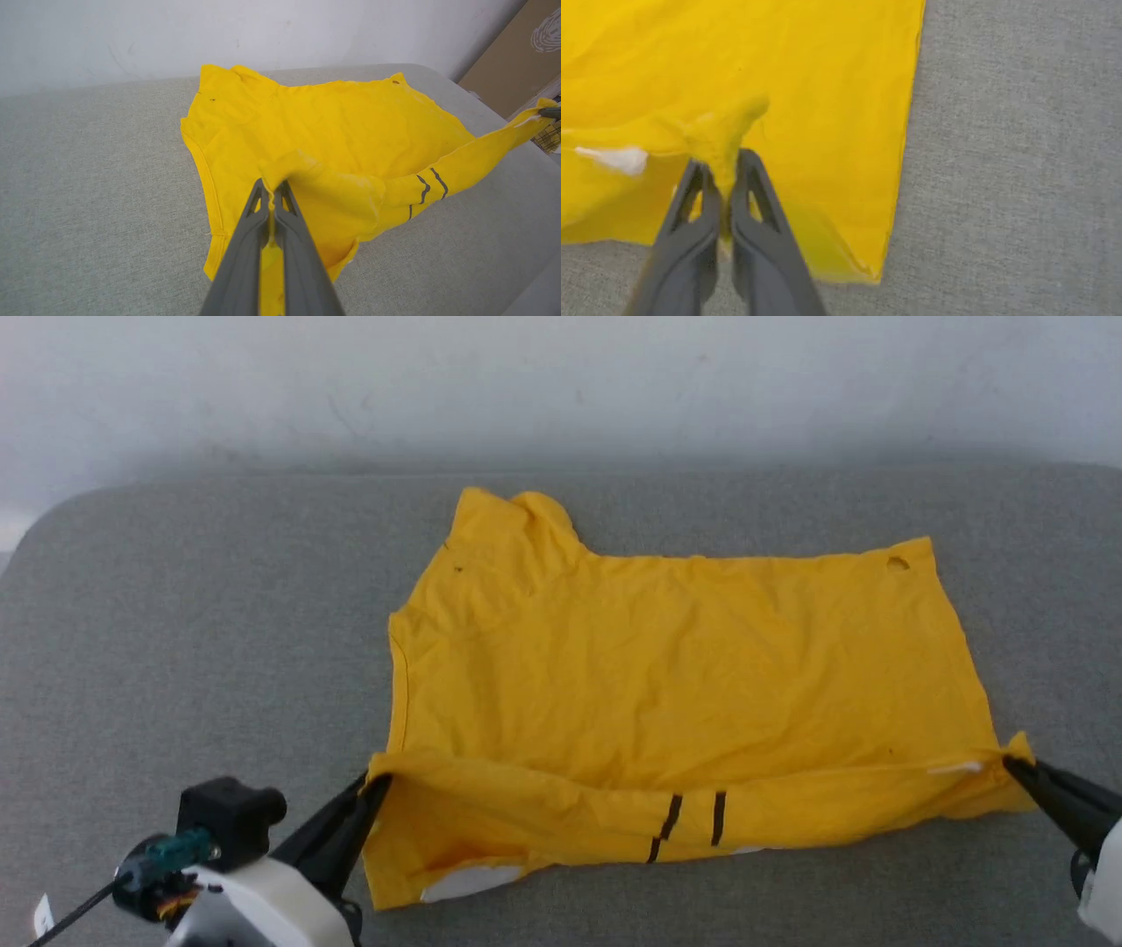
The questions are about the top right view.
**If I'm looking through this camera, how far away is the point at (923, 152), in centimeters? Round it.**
Around 22cm

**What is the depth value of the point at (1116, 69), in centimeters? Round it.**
Around 24cm

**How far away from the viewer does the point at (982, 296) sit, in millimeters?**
Around 207mm

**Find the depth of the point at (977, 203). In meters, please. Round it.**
Around 0.22m

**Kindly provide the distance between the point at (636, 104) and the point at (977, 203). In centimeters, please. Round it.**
Around 16cm

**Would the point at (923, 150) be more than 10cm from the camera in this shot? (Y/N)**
Y

